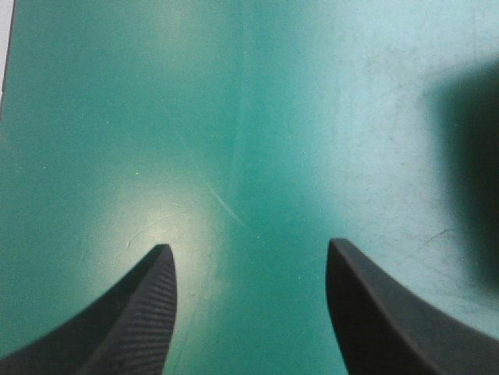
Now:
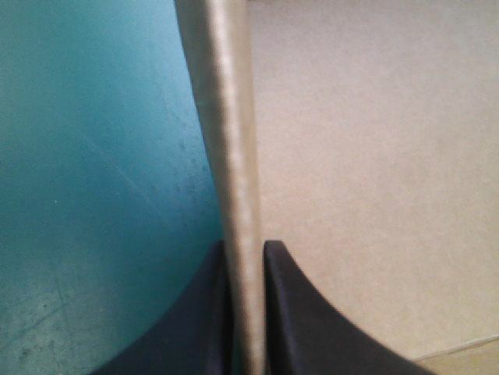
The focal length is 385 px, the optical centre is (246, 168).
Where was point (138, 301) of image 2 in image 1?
out of view
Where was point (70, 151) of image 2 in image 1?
out of view
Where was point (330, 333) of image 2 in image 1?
on the gripper
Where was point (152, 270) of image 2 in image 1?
out of view
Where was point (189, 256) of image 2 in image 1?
out of view
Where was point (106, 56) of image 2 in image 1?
out of view
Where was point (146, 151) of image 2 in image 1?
out of view
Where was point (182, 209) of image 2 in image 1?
out of view
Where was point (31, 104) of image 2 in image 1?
out of view
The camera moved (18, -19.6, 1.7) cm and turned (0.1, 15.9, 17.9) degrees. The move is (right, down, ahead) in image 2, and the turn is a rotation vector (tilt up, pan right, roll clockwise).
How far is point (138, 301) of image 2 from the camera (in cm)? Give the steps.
Same point in image 1: out of view, so can't triangulate
Depth by eye ~ 27.4 cm
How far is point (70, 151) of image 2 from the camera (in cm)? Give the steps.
Same point in image 1: out of view, so can't triangulate
Depth by eye ~ 28.2 cm
